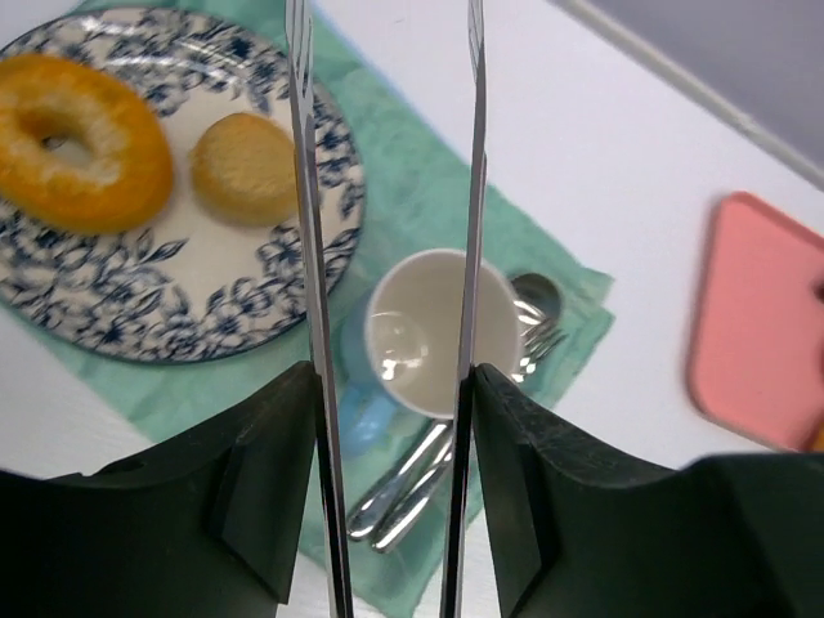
How wide does the hand have to open to take the round golden bread roll at pixel (245, 183)?
0.056 m

Determine whether the round golden bread roll at pixel (245, 183) or the pink tray at pixel (756, 359) is closer to the camera.
The round golden bread roll

Quick check: how far is the pink tray at pixel (756, 359) from the round golden bread roll at pixel (245, 183)?
0.448 m

